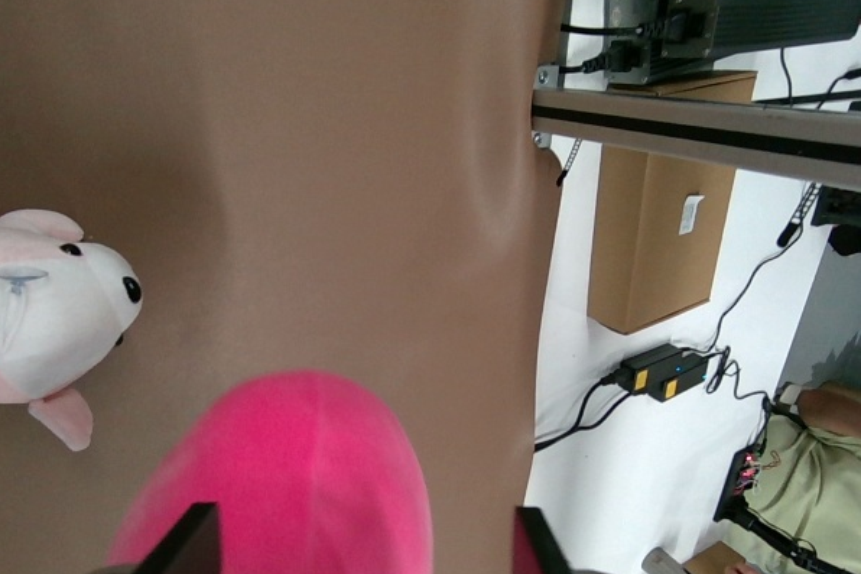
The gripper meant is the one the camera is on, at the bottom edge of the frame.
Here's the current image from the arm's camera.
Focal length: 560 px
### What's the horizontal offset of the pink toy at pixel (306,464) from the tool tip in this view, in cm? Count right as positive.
-2.3

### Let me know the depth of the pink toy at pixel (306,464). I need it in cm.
19.4

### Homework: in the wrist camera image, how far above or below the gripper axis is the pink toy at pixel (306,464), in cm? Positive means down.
-1.4

